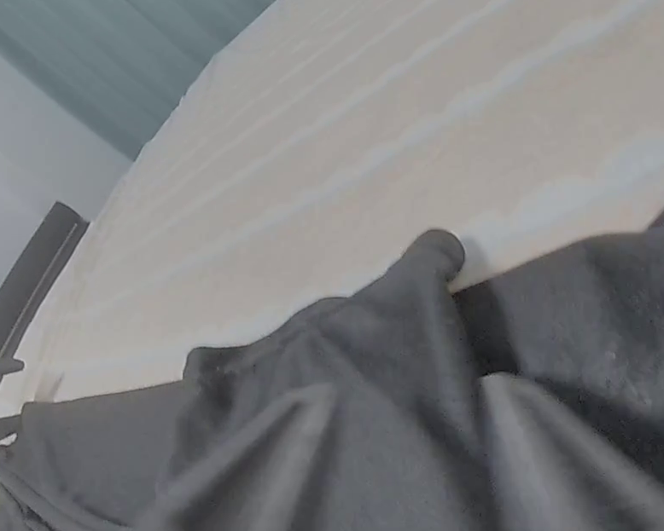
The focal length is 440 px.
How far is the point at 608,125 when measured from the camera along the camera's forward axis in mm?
119

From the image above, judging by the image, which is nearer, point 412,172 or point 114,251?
point 412,172

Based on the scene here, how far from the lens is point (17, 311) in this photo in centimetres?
194.7

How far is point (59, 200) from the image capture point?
2217 millimetres

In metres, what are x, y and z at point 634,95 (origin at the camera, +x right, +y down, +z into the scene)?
(0.098, -0.051, 0.115)

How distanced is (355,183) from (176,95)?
6.679ft

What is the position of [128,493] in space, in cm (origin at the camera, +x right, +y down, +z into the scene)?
(-10.6, 12.1, 22.0)

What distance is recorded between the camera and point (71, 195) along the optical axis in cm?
225.2

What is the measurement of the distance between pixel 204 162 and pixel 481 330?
1.476 feet

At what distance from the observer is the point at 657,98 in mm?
107

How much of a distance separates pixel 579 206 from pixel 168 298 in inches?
11.72

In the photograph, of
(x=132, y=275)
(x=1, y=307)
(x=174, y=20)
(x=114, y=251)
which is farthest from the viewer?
(x=1, y=307)

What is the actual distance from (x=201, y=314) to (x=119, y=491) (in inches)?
4.35

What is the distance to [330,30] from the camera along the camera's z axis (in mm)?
440

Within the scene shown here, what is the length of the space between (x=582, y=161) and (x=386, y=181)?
9.5 centimetres

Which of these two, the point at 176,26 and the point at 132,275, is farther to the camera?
the point at 176,26

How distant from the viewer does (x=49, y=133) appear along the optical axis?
215.7cm

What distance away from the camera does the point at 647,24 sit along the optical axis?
121 mm

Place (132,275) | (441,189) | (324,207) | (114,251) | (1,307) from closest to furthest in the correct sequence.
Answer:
(441,189)
(324,207)
(132,275)
(114,251)
(1,307)

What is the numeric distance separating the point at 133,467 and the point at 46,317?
2.302 feet

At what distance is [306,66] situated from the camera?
1.377 feet

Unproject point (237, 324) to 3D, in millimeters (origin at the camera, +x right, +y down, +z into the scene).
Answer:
(-49, 31, 234)
